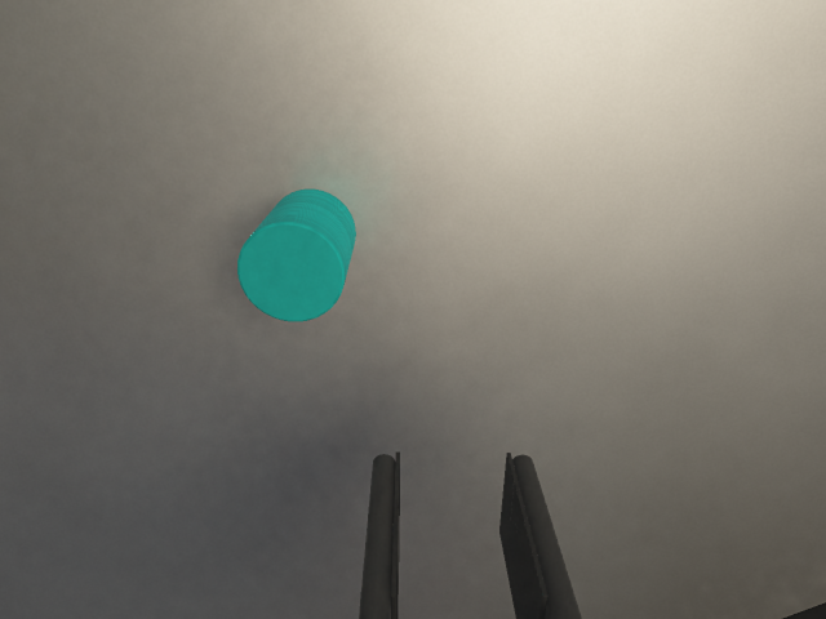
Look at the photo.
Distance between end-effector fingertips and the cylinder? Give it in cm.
6.2 cm
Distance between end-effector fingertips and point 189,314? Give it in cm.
9.6 cm
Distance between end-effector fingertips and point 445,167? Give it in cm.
8.4 cm
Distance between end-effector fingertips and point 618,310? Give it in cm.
8.1 cm
